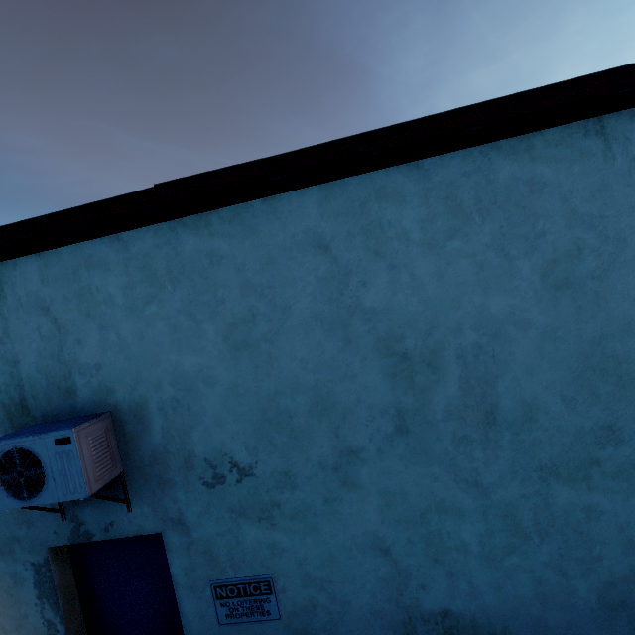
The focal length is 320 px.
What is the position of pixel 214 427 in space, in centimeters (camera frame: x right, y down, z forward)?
(-87, 93, 268)

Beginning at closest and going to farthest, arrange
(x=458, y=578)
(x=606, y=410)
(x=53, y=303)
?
(x=606, y=410) → (x=458, y=578) → (x=53, y=303)

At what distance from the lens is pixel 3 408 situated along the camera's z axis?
288cm

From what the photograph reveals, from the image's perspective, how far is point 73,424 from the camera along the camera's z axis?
247 cm

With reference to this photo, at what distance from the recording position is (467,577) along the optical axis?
253cm

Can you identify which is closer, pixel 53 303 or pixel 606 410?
pixel 606 410

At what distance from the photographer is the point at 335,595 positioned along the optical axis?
2.65m

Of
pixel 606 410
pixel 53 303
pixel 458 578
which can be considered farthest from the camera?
pixel 53 303

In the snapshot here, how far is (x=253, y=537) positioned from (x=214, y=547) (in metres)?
0.36

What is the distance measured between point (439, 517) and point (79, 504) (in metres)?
3.12

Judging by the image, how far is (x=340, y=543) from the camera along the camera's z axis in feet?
8.61

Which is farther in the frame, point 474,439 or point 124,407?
point 124,407

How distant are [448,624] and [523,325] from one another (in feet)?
8.12

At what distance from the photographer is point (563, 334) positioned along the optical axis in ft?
7.76

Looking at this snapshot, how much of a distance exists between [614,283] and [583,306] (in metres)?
0.26

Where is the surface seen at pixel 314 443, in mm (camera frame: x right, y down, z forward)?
(-28, 1028, 2602)

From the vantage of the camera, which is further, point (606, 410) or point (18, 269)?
point (18, 269)

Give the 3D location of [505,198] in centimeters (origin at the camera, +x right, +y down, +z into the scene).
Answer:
(139, -88, 236)

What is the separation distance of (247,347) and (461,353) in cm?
170

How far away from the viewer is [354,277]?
250 cm

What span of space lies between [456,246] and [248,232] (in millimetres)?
1629

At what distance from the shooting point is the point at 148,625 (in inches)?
120

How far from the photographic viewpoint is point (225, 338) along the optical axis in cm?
263
